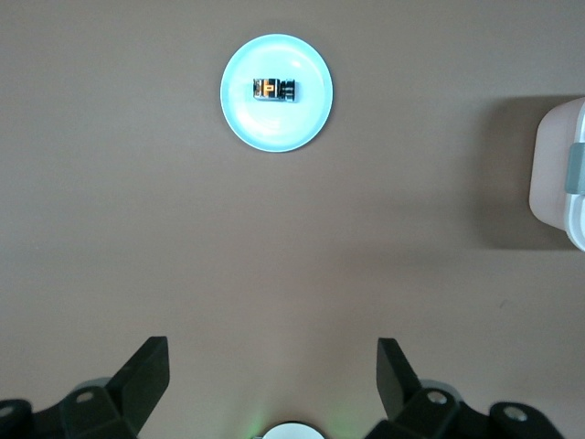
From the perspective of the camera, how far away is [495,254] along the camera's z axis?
62.7 centimetres

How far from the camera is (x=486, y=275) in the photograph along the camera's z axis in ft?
2.085

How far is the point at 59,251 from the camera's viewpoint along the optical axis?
2.216 ft

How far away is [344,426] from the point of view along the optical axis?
2.335 feet

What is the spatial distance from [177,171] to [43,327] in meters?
0.433

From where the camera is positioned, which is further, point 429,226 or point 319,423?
point 319,423

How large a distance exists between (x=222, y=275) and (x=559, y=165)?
570mm

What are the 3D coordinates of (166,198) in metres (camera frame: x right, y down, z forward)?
(-0.234, -0.044, 0.643)

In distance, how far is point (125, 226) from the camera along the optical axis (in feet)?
2.157

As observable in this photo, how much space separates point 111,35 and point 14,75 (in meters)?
0.193

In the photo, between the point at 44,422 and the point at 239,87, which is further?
the point at 239,87

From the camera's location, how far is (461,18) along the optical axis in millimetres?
558

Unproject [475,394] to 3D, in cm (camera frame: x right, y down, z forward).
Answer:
(35.0, 33.3, 68.2)

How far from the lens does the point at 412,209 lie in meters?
0.621

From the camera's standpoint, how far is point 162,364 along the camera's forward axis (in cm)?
14.4

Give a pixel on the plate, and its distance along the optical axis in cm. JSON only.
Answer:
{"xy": [278, 130], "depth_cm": 60.3}

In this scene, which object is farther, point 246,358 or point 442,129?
point 246,358

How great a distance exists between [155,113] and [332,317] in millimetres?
487

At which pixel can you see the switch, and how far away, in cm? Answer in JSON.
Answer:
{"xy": [276, 89], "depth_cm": 56.2}
